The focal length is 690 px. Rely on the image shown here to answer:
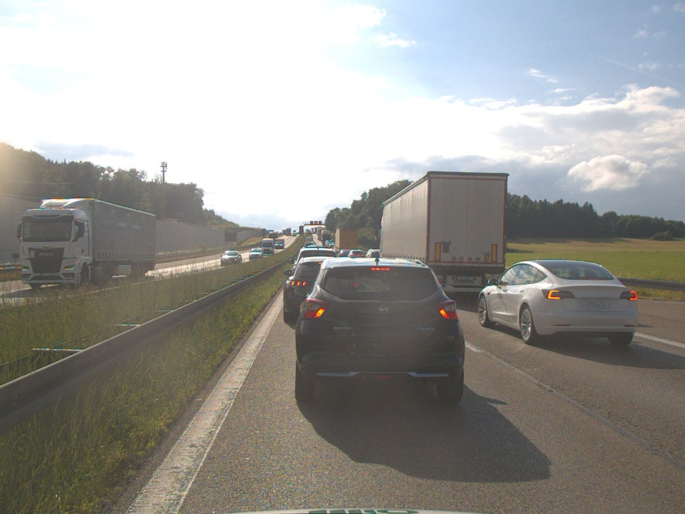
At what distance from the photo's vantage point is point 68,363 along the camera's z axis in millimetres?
5041

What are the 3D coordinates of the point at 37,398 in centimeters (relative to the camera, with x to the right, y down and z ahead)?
(-203, 90, 457)

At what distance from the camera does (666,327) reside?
50.5 feet

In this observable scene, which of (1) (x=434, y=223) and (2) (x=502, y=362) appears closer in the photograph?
(2) (x=502, y=362)

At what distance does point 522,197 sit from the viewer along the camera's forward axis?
868 inches

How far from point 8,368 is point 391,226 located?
27.6 meters

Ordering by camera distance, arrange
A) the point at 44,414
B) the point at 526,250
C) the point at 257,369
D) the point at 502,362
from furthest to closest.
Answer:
the point at 526,250
the point at 502,362
the point at 257,369
the point at 44,414

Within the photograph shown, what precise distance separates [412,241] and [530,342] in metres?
13.7

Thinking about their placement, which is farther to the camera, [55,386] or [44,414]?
[55,386]

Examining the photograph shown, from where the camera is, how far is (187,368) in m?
8.03

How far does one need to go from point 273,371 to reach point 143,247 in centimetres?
3633

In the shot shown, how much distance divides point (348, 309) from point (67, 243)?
2825 centimetres

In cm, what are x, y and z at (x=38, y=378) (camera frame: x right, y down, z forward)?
(-236, 90, 532)

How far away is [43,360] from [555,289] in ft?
28.8

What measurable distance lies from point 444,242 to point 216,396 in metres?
15.3

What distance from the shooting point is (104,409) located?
17.5ft

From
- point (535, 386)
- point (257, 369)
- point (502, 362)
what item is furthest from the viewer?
point (502, 362)

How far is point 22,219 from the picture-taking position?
58.7 meters

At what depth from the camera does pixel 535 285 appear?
12.3 metres

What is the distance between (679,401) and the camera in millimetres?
7542

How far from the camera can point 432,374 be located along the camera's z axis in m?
6.62

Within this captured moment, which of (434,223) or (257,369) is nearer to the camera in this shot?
(257,369)

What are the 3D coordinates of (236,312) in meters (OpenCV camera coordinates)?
(-2.09, 1.05, 13.64)
